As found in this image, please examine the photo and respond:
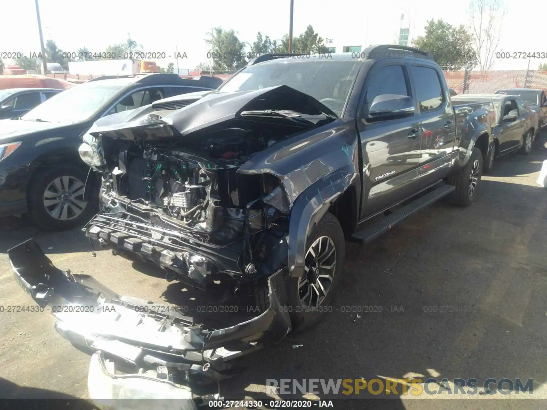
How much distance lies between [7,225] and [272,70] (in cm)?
404

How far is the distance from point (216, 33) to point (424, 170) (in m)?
49.8

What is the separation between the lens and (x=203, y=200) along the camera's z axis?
2814 mm

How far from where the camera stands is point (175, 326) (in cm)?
239

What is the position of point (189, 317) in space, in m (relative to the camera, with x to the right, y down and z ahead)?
(-0.54, 0.73, 2.58)

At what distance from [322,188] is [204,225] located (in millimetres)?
851

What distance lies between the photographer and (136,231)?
2.96 meters

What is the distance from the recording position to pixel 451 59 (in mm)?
33750

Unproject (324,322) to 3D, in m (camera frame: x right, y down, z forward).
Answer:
(0.42, 0.97, 3.28)

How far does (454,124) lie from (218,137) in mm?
3562

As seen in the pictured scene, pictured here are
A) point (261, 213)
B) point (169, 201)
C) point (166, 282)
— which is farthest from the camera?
point (166, 282)

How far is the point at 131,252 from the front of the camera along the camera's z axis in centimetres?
289

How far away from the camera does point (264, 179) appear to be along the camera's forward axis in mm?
2615

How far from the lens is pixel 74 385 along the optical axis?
2.57 metres

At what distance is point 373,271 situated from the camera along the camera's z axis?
4133mm

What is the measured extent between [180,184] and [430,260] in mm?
2928

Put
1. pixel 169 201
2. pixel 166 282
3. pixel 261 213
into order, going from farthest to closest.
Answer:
pixel 166 282 → pixel 169 201 → pixel 261 213

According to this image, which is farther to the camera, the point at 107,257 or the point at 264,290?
the point at 107,257

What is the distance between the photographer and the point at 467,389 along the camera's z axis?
260 centimetres

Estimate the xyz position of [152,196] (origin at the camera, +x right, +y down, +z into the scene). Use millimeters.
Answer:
(-964, -65, 3180)

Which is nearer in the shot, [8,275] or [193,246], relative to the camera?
[193,246]

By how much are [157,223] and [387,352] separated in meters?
1.95

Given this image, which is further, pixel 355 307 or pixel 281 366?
pixel 355 307
